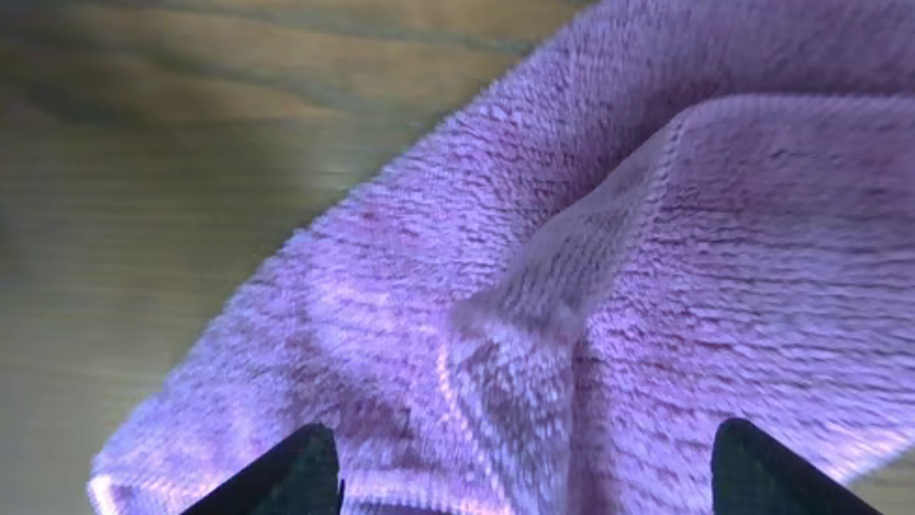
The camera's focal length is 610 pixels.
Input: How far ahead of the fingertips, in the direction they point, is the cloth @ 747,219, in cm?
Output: 5.4 centimeters.
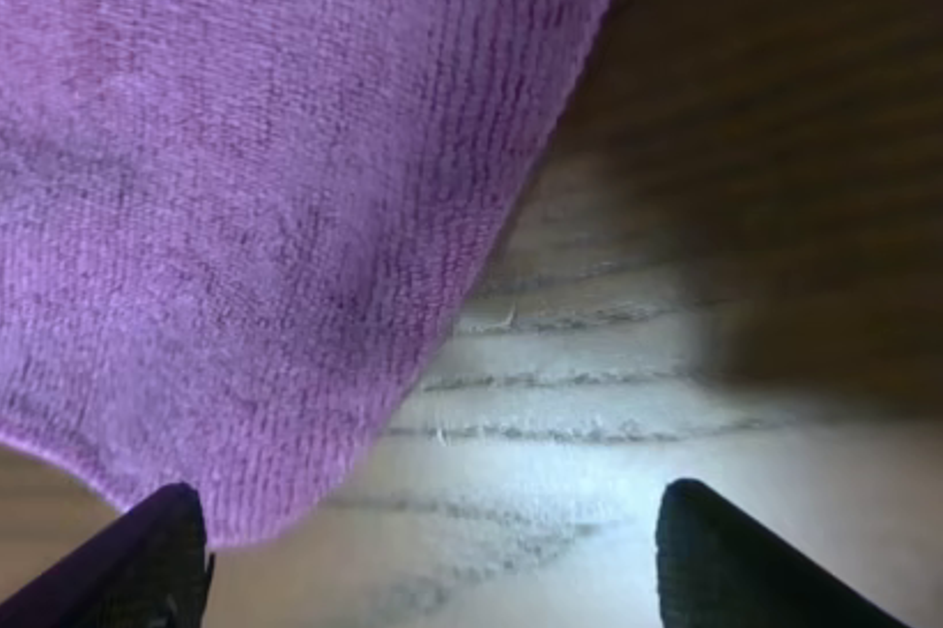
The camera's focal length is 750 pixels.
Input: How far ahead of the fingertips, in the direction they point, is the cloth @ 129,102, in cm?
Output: 5.7 centimeters.
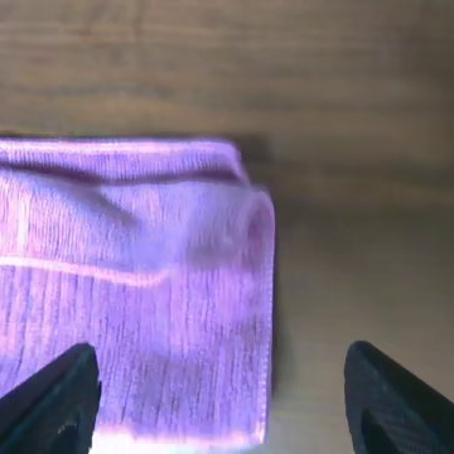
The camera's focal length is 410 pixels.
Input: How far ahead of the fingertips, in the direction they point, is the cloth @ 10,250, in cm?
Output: 9.1 centimeters.
